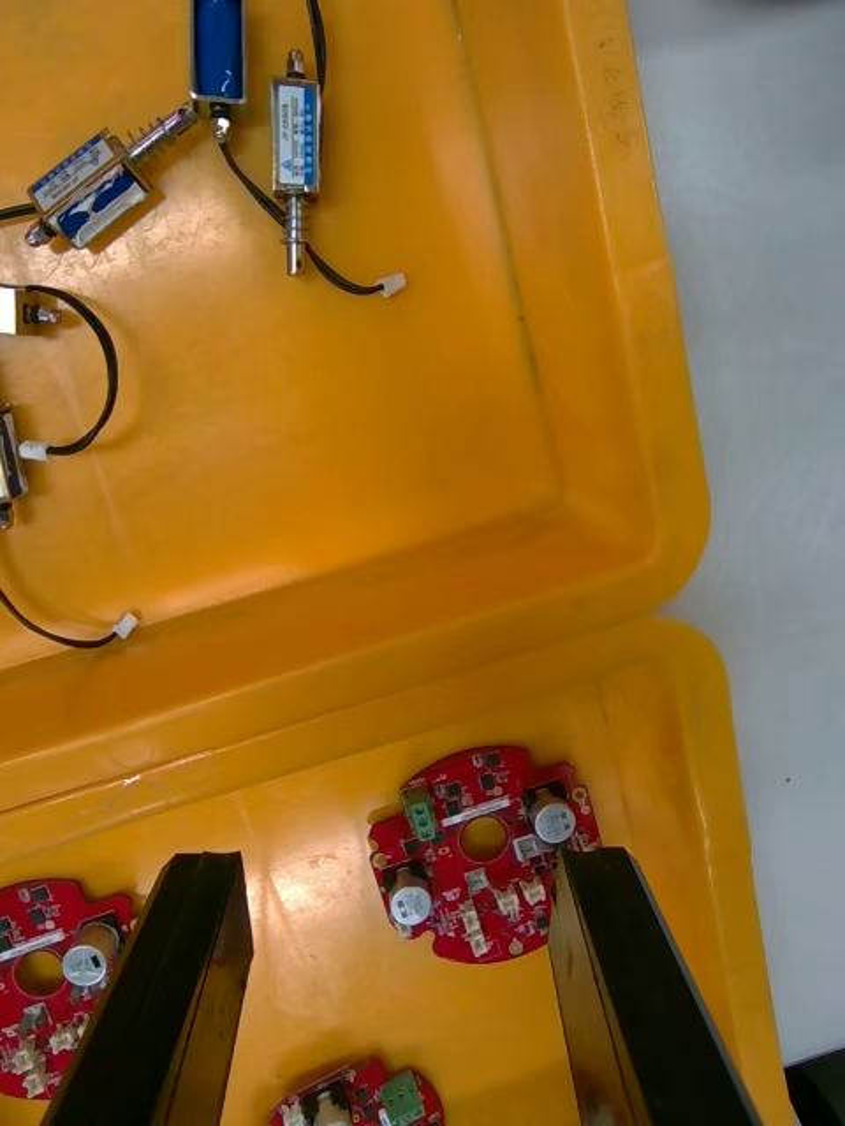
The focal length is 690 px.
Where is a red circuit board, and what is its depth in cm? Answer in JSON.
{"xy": [509, 905], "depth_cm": 27.8}
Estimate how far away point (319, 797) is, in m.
0.272
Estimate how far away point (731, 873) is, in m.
0.229
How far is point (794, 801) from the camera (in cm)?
30.7
